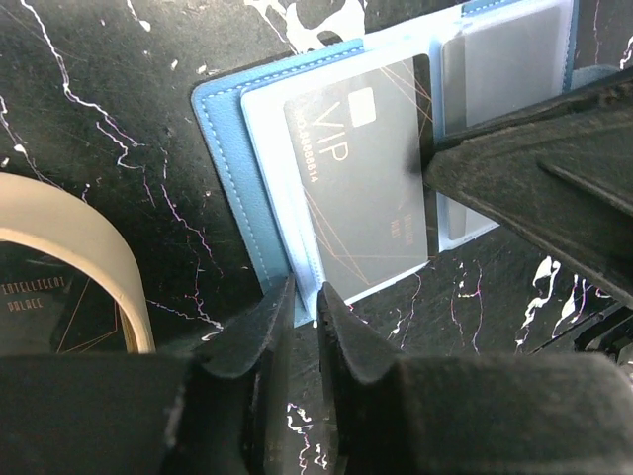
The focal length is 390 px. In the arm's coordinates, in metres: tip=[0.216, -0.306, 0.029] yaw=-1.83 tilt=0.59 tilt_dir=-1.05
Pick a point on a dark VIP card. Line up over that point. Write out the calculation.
Dark VIP card: at (359, 129)
Spot straight below the gripper: (301, 286)
Error right in the image: about 0.022 m
Error up in the image: about 0.059 m
Image right, in the arm's axes = (cos(yaw), sin(yaw)) = (cos(-1.83), sin(-1.83)) = (-0.256, -0.967)
Image up, in the arm's axes = (-sin(yaw), cos(yaw)) = (0.967, -0.256)
Move = error right * image right + error up * image up = 0.022 * (-0.256, -0.967) + 0.059 * (0.967, -0.256) = (0.051, -0.036) m
New position = tip + move = (0.216, -0.306) + (0.051, -0.036) = (0.267, -0.342) m
Length of the move = sqrt(0.051^2 + (-0.036)^2) = 0.062 m
Lined up before the move (within 0.02 m)? 0.062 >= 0.02, so no
